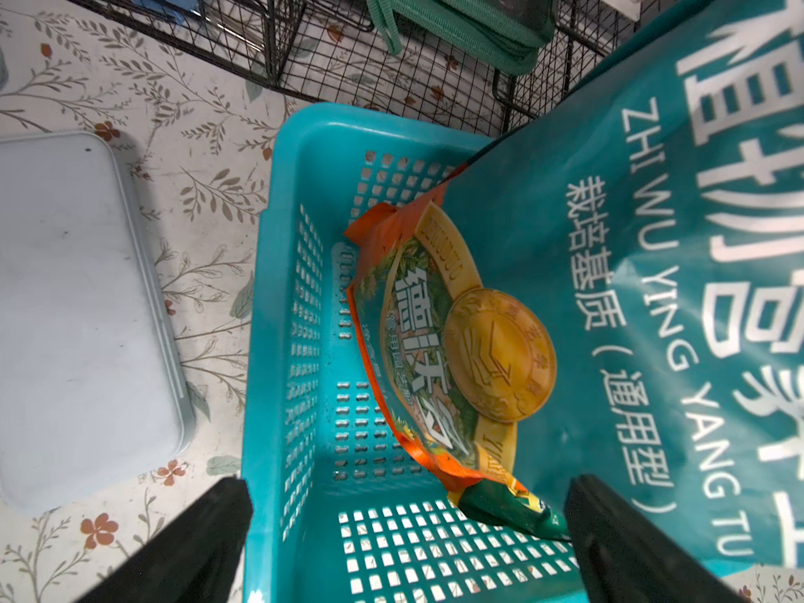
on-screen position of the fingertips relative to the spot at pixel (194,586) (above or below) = above
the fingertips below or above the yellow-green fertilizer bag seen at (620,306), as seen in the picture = below
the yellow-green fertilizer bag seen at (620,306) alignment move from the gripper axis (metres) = right: 0.067, up: 0.039
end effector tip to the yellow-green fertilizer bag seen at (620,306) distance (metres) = 0.083
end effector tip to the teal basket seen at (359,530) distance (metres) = 0.164
